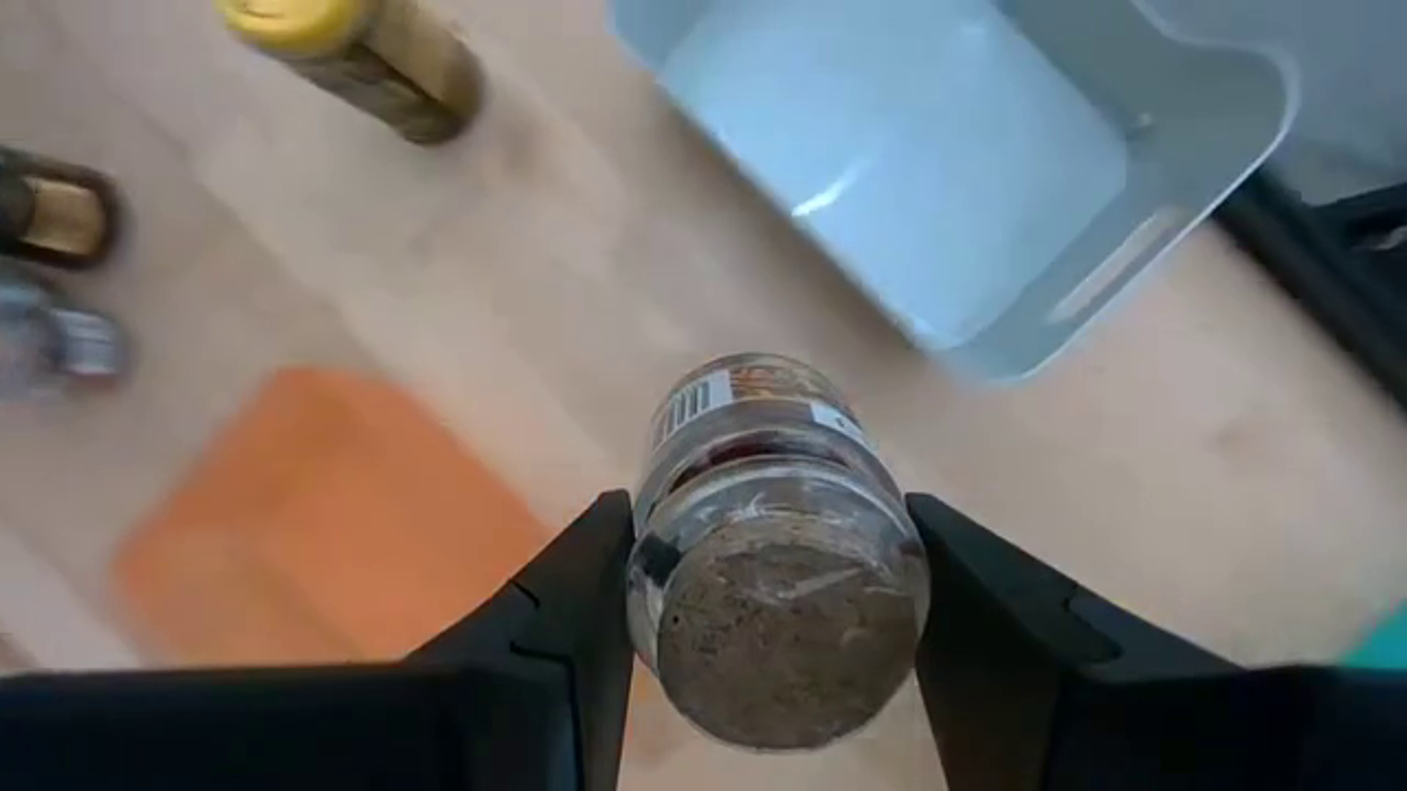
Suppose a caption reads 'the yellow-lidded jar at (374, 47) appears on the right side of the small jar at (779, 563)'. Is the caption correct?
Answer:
no
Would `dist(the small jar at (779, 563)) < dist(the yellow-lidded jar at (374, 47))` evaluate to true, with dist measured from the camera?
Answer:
yes
